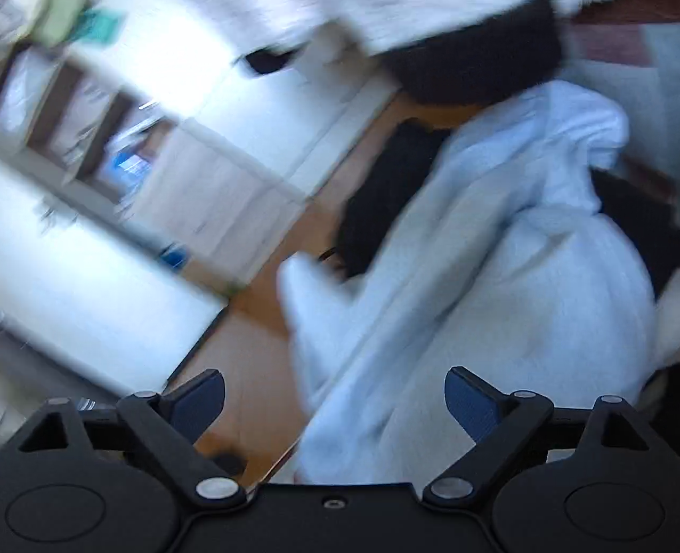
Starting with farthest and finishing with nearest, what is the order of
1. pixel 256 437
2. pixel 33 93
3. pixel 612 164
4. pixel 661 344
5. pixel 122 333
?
pixel 122 333 > pixel 33 93 > pixel 256 437 > pixel 612 164 > pixel 661 344

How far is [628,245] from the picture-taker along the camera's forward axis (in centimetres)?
17.9

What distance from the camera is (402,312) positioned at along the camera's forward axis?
9.40 inches

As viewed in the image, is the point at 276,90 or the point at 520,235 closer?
the point at 520,235

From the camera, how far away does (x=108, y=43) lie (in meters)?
1.205

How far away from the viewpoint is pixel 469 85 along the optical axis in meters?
0.202

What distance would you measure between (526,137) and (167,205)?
1.567 m

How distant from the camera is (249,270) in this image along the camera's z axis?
1.700m

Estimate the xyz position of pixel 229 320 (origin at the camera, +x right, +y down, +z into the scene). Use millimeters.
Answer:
(-477, 191, 1640)

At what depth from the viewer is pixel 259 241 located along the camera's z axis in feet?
5.420

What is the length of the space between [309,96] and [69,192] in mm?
1233

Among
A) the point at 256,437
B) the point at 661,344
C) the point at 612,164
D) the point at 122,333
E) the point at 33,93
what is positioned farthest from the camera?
the point at 122,333

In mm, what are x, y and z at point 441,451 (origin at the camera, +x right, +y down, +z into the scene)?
(60, 102, 207)

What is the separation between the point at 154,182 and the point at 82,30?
0.798m

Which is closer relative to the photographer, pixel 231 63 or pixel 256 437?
pixel 256 437

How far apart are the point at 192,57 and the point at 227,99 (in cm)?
23.8

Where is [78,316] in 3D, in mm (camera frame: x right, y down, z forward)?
(-1402, 212, 1758)

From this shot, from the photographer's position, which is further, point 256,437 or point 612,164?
point 256,437

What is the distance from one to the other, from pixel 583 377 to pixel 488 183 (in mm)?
130

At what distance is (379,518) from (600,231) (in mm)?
205

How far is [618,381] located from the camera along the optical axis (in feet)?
0.571

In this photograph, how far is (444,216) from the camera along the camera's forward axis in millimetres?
245

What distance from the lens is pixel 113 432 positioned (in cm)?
7.5
